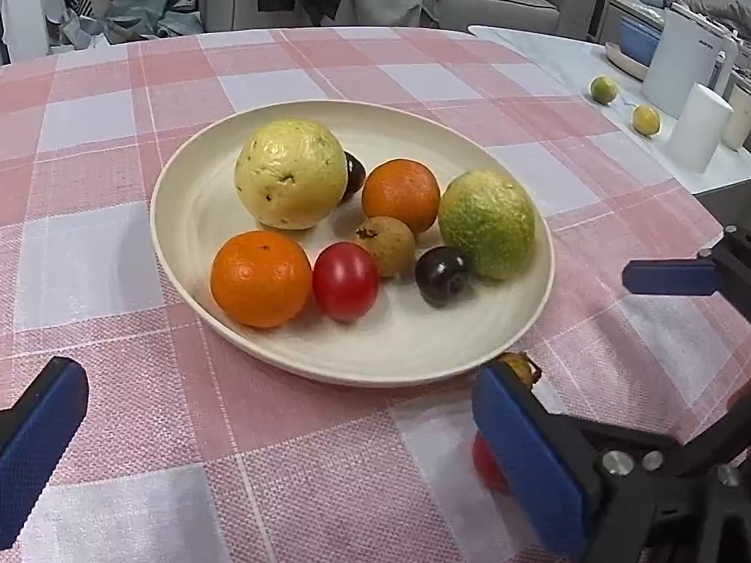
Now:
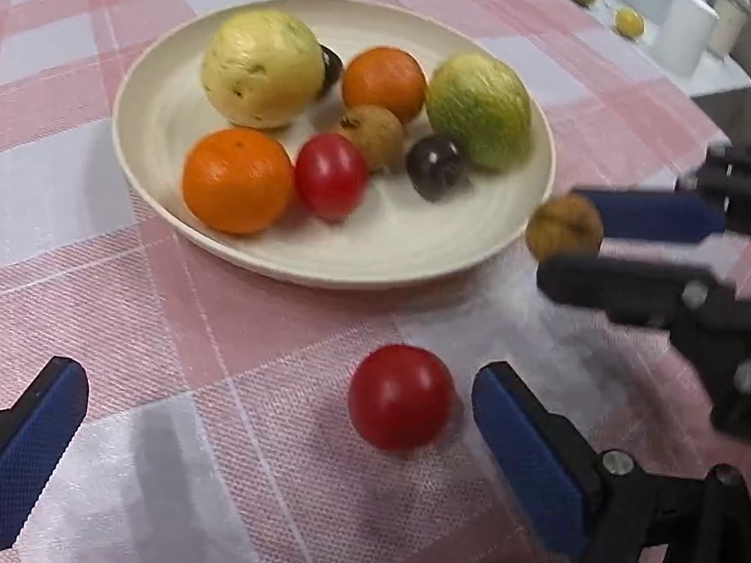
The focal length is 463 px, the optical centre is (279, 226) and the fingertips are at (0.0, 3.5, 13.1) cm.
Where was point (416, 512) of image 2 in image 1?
out of view
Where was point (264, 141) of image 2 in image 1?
[288, 245]
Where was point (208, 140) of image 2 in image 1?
[237, 240]
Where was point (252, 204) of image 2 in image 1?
[273, 303]
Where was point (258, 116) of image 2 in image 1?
[285, 219]
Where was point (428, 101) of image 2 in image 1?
[440, 214]
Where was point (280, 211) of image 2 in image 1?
[296, 310]
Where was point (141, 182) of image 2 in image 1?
[172, 268]
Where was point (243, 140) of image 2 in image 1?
[269, 244]
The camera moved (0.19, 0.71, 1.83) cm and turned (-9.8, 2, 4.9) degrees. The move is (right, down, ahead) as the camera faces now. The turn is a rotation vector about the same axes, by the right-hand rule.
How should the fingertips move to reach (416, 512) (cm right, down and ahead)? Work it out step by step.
In image 1: out of view, so can't triangulate
Estimated depth ≈ 11.4 cm
Right of the camera ≈ 4.1 cm
Down from the camera ≈ 8.5 cm
Offset = (right, down, depth) − fingertips = (4.1, 8.5, 11.4) − (0.0, 3.5, 13.1) = (4.1, 5.0, -1.7) cm
Would the fingertips close on that exact spot? no
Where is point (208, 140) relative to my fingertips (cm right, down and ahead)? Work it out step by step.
In image 1: (237, 240)
Lens distortion: too large to triangulate
Estimated depth ≈ 16.2 cm
Right of the camera = (x − centre x) × depth / focal length = (208 − 279) × 16.2 / 463 = -2.5 cm
Down from the camera = (y − centre y) × depth / focal length = (140 − 226) × 16.2 / 463 = -3.0 cm
Offset = (right, down, depth) − fingertips = (-2.5, -3.0, 16.2) − (0.0, 3.5, 13.1) = (-2.5, -6.5, 3.1) cm
Would the fingertips close on that exact spot? no
